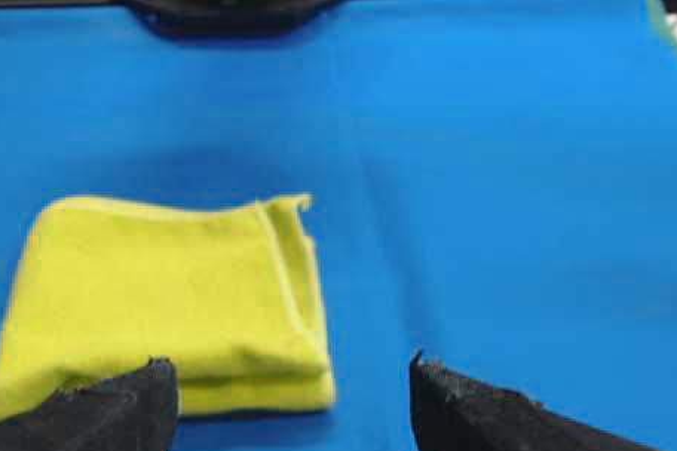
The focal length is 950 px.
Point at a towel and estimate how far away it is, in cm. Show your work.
Pixel: (126, 284)
Edges: (8, 310), (321, 299)
Apparent size = sqrt((321 - 8)**2 + (310 - 299)**2) = 313 px
Physical size ~ 14.4 cm
Depth = focal length * physical size / apparent size = 950 * 14.4 / 313 = 43.7 cm
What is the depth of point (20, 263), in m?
0.461
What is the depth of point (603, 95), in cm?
63.3
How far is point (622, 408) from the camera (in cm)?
41.5
